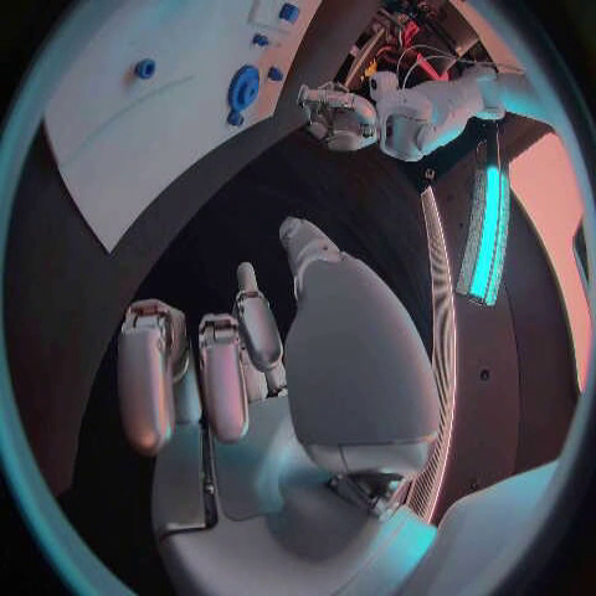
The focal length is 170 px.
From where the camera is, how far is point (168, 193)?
0.622ft

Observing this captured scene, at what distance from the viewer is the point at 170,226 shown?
23.7cm

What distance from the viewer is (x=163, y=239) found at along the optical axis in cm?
23.2

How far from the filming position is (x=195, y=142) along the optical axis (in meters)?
0.17

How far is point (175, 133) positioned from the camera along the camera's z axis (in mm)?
131

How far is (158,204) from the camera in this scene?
0.18 meters

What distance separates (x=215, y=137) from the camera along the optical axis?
0.658 feet

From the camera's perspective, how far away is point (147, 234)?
184 mm

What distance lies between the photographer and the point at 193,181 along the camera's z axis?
231 millimetres
